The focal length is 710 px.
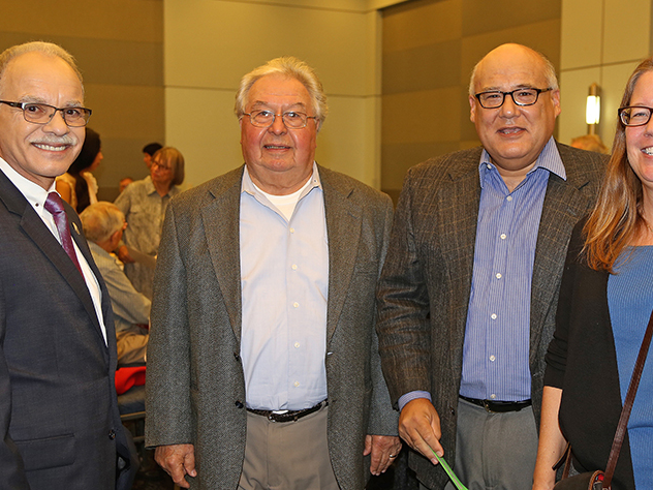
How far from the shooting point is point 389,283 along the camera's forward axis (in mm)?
2279

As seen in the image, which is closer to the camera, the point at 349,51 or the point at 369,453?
the point at 369,453

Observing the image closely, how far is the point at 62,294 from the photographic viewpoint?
1.67 metres

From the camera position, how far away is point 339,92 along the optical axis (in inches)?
452

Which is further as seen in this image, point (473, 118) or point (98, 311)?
point (473, 118)

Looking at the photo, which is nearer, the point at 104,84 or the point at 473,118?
the point at 473,118

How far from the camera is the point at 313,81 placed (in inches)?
96.0

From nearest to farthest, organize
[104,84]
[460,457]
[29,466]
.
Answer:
[29,466] < [460,457] < [104,84]

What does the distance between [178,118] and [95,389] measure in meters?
9.02

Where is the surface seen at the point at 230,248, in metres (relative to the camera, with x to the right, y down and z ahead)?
(-0.30, 0.01, 2.27)

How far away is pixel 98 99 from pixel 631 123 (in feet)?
30.8

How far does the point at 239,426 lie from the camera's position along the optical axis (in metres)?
2.21

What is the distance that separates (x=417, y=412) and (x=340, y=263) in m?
0.53

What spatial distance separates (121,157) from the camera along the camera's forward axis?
1015cm

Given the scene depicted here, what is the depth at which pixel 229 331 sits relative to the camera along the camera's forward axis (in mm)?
2221

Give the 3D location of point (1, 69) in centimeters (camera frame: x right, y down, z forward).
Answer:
(-80, -43, 177)

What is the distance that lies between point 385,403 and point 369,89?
32.2 feet

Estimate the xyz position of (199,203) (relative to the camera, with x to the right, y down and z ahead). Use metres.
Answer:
(-0.41, -0.14, 2.34)

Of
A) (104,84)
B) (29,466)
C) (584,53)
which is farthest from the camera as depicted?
(104,84)

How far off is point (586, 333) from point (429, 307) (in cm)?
72

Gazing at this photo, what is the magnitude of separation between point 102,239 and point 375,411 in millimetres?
2330

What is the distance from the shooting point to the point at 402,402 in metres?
2.17

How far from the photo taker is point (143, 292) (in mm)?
4755
